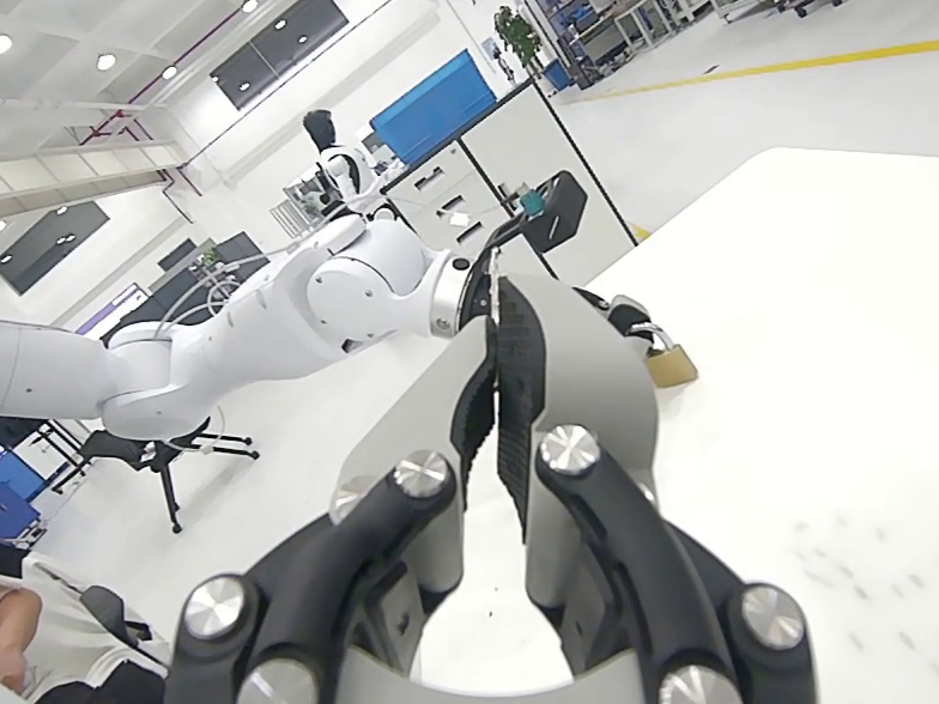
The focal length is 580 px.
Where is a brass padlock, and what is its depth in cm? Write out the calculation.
Location: (672, 369)
Endpoints: (649, 324), (680, 385)
Apparent size = sqrt((680 - 649)^2 + (385 - 324)^2) = 68 px
Actual size: about 5.6 cm
Depth = focal length * actual size / apparent size = 580 * 5.6 / 68 = 47.8 cm
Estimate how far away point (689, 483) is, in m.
0.386
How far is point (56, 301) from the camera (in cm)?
569.6
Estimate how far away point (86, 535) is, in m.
4.508
